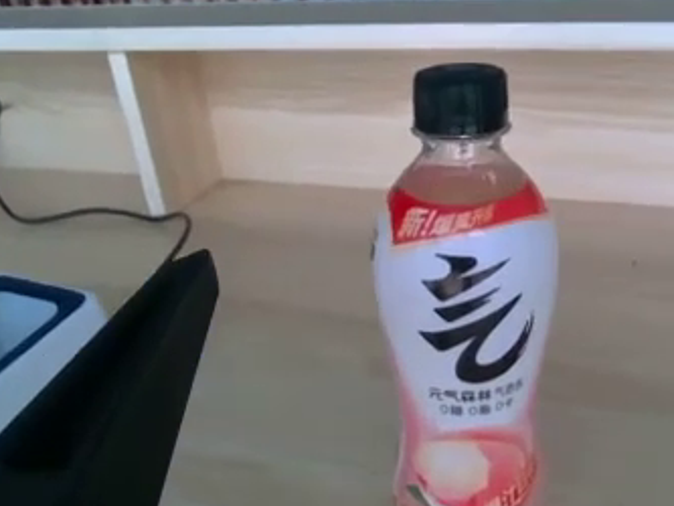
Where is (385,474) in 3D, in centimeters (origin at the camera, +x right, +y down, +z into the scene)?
(2.6, 11.6, 33.9)

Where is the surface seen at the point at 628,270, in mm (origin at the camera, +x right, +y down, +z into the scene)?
(222, 13, 481)

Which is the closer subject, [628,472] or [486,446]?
[486,446]

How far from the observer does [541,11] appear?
486 millimetres

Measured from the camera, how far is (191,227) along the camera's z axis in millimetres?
643

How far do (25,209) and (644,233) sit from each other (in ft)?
1.998

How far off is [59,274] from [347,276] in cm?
24.6

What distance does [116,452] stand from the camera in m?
0.083

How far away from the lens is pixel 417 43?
1.590ft

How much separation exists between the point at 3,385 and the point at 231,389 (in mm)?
124

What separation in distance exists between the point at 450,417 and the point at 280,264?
0.359m

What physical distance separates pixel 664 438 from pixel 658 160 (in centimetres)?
29.9

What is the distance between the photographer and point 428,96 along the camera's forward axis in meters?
0.186

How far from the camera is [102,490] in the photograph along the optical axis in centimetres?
7.9

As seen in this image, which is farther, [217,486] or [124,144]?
[124,144]

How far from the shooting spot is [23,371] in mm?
357

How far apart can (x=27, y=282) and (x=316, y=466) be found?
211 mm

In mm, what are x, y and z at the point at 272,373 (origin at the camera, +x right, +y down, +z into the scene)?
(-40, 78, 429)

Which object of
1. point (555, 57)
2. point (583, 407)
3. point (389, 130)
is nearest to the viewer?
point (583, 407)

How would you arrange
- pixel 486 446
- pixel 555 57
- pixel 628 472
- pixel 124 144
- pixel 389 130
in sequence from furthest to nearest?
pixel 124 144 > pixel 389 130 > pixel 555 57 > pixel 628 472 > pixel 486 446

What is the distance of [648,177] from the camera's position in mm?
556

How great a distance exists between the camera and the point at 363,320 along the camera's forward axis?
1.534ft

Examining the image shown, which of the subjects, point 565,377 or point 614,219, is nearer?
point 565,377
